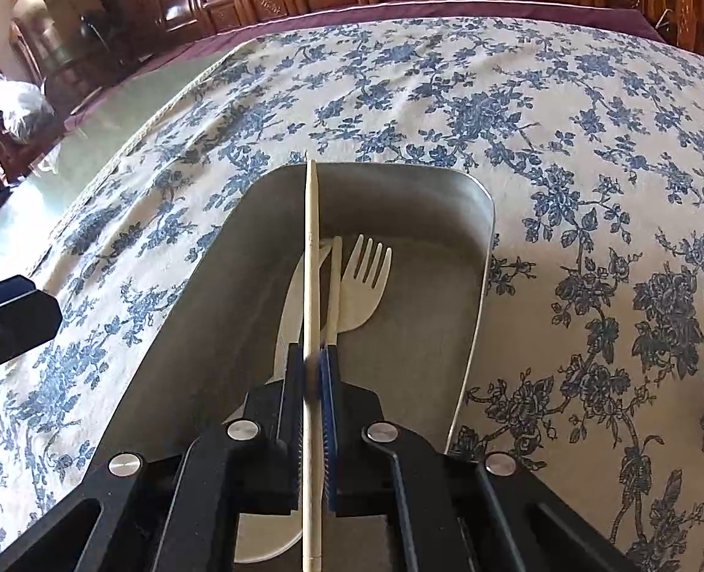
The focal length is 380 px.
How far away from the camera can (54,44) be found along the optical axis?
1058 mm

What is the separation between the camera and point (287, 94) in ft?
1.215

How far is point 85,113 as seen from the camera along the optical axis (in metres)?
1.039

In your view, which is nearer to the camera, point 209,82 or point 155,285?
point 155,285

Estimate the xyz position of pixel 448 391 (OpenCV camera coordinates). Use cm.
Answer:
(4.3, 4.7, 15.9)

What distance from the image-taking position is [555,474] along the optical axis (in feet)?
0.416

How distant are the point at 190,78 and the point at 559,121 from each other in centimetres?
54.5

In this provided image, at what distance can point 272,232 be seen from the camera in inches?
7.98

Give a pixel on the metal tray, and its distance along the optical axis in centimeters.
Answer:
[469, 328], 17.4 centimeters

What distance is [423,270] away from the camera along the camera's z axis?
0.197 meters

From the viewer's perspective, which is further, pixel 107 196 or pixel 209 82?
pixel 209 82

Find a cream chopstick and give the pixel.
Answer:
[311,280]

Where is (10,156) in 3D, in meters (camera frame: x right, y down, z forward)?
(-1.268, -0.473, 0.918)

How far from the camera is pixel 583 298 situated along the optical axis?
167 millimetres

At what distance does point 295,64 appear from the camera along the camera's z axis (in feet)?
1.381

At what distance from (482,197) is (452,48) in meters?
0.318

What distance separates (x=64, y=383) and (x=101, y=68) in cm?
171.2

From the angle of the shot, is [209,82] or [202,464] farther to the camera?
[209,82]

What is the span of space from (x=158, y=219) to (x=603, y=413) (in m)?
0.337
